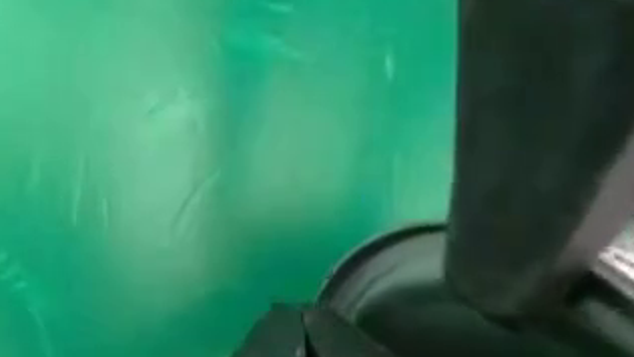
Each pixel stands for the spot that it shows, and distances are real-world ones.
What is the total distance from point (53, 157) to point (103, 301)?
0.03 meters

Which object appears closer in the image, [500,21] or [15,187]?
[500,21]

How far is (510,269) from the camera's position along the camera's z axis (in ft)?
0.25

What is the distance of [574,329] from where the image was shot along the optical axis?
3.32 inches

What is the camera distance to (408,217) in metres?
0.14

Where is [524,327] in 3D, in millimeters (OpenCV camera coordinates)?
(27, 20, 89)

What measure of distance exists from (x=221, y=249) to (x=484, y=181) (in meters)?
0.06

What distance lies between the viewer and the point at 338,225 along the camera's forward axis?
5.17 inches

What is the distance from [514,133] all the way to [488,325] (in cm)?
3.0

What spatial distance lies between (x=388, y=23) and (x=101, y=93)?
0.06m

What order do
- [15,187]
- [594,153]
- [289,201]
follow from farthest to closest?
[289,201] → [15,187] → [594,153]

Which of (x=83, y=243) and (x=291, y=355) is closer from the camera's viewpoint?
(x=291, y=355)

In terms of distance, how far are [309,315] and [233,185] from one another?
3.6cm

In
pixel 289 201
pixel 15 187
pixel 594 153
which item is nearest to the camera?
pixel 594 153

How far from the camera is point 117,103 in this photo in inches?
4.52

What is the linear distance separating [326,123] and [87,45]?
0.05 m

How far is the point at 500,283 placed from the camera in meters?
0.08

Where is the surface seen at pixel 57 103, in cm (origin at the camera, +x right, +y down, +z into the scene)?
(-4.5, -1.3, 11.1)

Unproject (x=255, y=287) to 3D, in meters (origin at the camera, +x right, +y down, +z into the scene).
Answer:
(-0.012, 0.021, 0.124)

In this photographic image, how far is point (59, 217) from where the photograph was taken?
110mm

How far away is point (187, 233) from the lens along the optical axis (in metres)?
0.12

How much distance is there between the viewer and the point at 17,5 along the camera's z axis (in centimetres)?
10.9

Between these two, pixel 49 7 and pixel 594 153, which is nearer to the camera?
pixel 594 153
